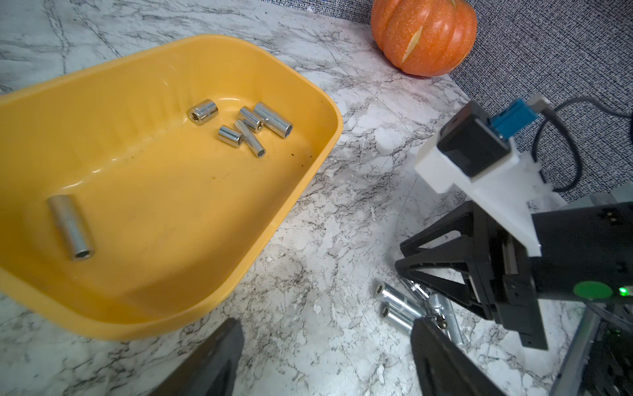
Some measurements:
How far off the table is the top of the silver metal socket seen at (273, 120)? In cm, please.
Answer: 1.7 centimetres
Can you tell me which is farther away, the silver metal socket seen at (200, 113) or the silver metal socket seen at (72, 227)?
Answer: the silver metal socket seen at (200, 113)
